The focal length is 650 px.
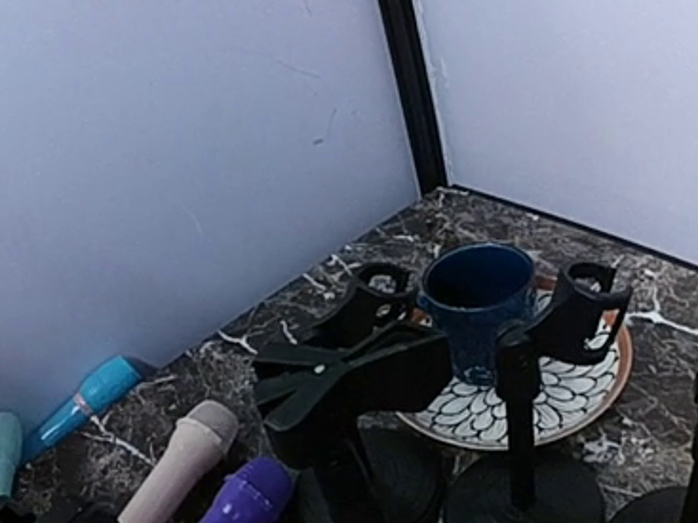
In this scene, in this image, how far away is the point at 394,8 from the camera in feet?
2.477

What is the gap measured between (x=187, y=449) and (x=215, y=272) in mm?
275

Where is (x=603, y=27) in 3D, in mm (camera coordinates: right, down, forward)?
(241, -229, 568)

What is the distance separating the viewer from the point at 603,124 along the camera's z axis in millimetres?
629

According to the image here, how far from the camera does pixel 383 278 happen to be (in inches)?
15.09

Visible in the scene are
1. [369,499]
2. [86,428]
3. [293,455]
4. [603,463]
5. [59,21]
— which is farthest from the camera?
[86,428]

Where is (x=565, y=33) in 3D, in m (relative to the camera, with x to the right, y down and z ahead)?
(0.216, -0.234, 0.609)

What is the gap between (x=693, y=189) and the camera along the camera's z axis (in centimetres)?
57.6

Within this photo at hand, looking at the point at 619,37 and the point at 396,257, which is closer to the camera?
the point at 619,37

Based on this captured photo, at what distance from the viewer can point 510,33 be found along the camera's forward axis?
664 mm

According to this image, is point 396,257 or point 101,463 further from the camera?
point 396,257

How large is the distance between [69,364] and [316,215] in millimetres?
340

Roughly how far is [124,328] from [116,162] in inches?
7.03

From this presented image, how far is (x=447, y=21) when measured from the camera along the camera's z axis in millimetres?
728

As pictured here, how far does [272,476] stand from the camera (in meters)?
0.448

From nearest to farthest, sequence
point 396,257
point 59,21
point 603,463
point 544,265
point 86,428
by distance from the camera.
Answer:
point 603,463
point 59,21
point 86,428
point 544,265
point 396,257

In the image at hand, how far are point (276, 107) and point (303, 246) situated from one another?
0.176m

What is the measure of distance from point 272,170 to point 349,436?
50.9cm

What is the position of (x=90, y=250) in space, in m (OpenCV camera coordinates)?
(-0.260, -0.015, 0.623)

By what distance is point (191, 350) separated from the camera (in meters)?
0.666

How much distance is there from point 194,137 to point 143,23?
0.134 metres

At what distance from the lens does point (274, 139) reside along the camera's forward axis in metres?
0.727
